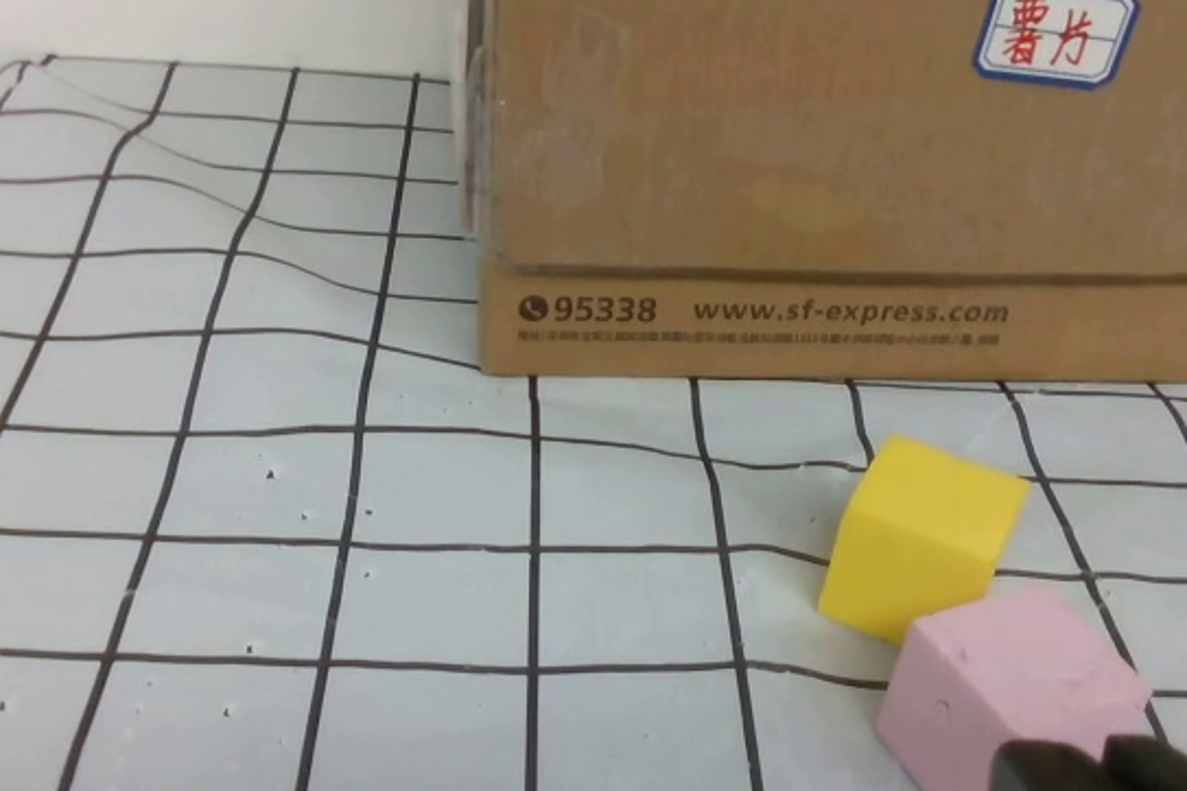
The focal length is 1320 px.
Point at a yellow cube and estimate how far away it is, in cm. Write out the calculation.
Position in the image: (927, 518)
Endpoints: (881, 637), (956, 457)
Size in the image = sqrt((956 - 881)**2 + (637 - 457)**2) = 195 px
Actual size ~ 4.7 cm
Distance from the camera = focal length * actual size / size in the image = 1320 * 4.7 / 195 = 31.8 cm
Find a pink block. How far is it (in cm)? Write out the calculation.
Position in the image: (1002, 669)
Endpoints: (901, 760), (1097, 632)
Size in the image = sqrt((1097 - 901)**2 + (760 - 632)**2) = 234 px
Actual size ~ 4.9 cm
Distance from the camera = focal length * actual size / size in the image = 1320 * 4.9 / 234 = 27.6 cm
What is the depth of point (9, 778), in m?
0.28
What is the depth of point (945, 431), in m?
0.39
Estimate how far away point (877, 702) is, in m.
0.31
